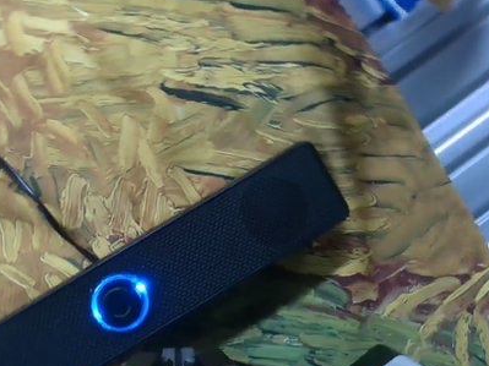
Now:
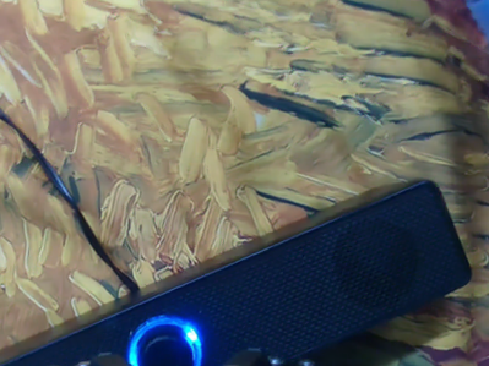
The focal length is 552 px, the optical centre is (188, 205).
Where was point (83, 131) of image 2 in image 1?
[37, 138]
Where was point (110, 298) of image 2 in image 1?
[76, 270]
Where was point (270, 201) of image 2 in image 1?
[195, 175]
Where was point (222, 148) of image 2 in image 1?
[151, 138]
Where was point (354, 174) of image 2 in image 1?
[260, 145]
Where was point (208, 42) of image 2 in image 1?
[130, 52]
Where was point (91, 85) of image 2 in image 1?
[38, 99]
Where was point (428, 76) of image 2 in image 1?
[308, 58]
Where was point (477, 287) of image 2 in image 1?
[369, 222]
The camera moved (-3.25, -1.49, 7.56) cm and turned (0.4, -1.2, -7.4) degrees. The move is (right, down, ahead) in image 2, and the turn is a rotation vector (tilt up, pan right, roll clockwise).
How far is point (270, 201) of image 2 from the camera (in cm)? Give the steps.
Same point in image 1: (195, 175)
Lens distortion: small
With the camera's turn undone = (195, 175) rotated by (-0.4, 1.2, 7.4) degrees = (210, 181)
Shift in x = 210 − 270 = -60 px
Pixels from centre = 210 − 188 = 22 px
Depth = (focal length × move right − pixels from centre × move ahead) ÷ shift = (552 × (-3.25) − 22 × 7.56) ÷ (-60) = (-1794 − 166.32) ÷ (-60) = -1960.32 ÷ (-60) = 32.7 cm
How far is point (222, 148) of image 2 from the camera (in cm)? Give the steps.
Same point in image 1: (151, 138)
Lens distortion: small
With the camera's turn undone = (151, 138) rotated by (-0.4, 1.2, 7.4) degrees = (171, 139)
Shift in x = 171 − 222 = -51 px
Pixels from centre = 171 − 188 = -17 px
Depth = (focal length × move right − pixels from centre × move ahead) ÷ shift = (552 × (-3.25) − (-17) × 7.56) ÷ (-51) = (-1794 − (-128.52)) ÷ (-51) = -1665.48 ÷ (-51) = 32.7 cm
